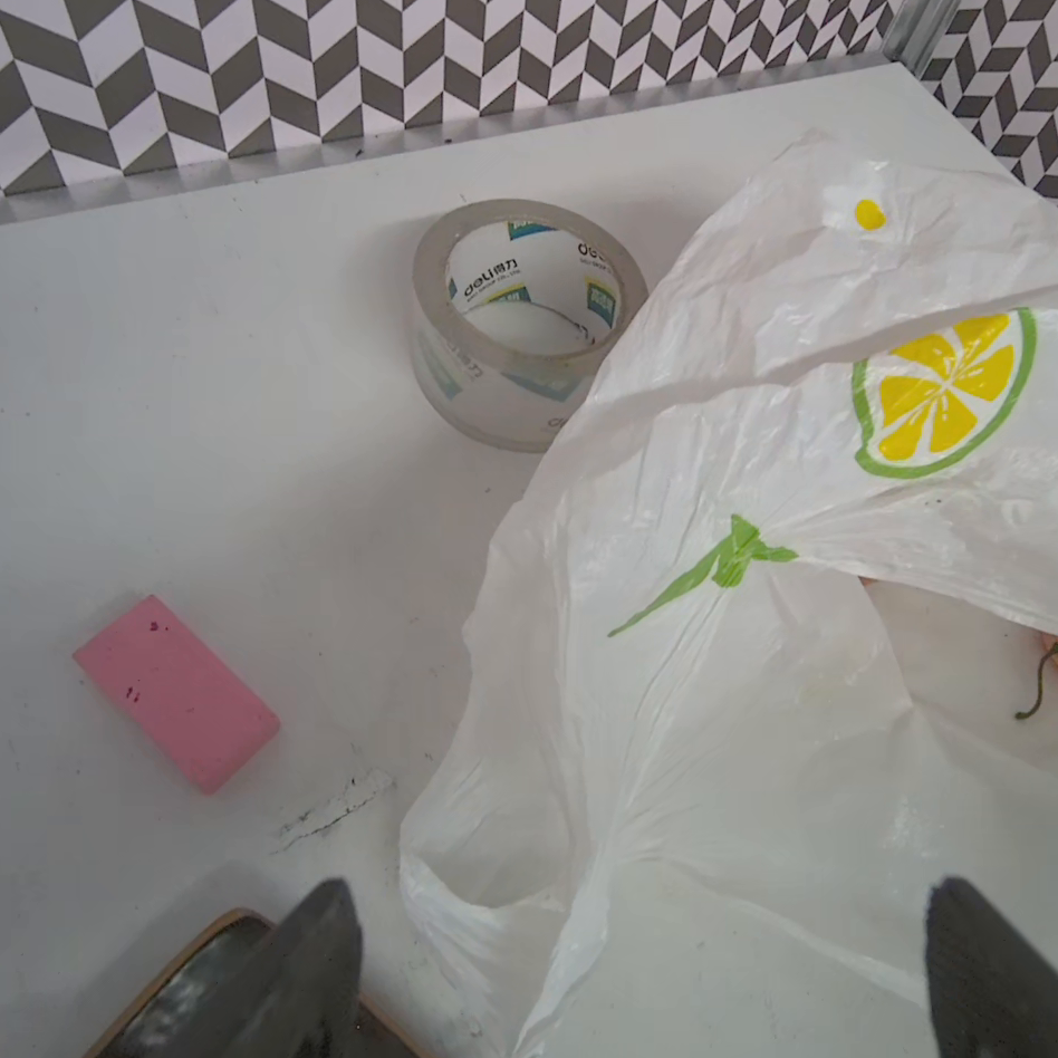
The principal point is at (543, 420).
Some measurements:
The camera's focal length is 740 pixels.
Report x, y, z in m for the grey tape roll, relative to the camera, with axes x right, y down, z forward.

[-0.042, -0.090, 0.373]

